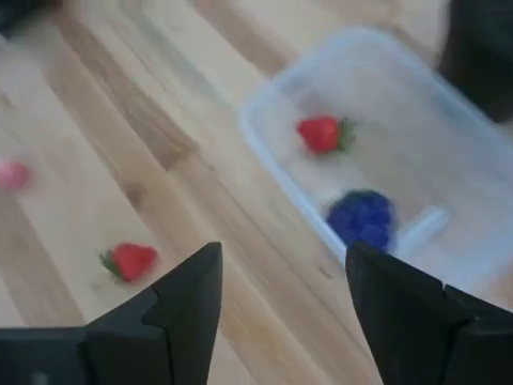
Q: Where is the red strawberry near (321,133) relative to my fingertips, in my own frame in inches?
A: right 1.8 inches, up 0.1 inches and forward 7.3 inches
